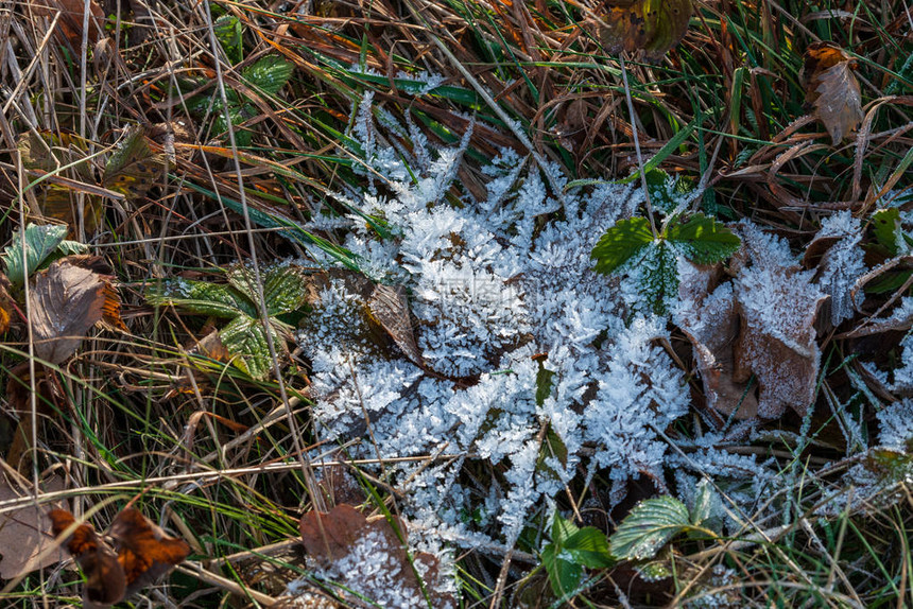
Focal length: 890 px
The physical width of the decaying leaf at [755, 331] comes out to 5 cm.
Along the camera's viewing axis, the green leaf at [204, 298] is 38 cm out.
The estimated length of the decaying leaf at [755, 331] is 8 cm.
